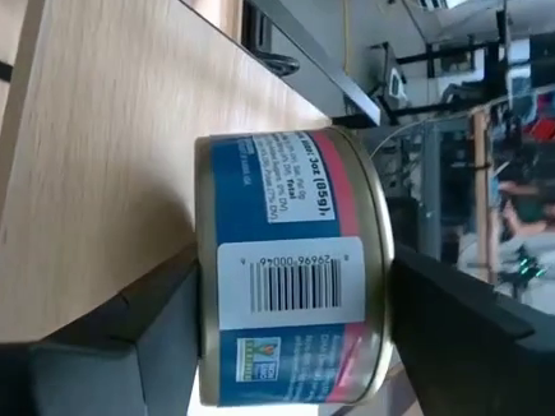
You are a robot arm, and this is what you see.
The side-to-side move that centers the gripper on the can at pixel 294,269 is 0.3 centimetres left.
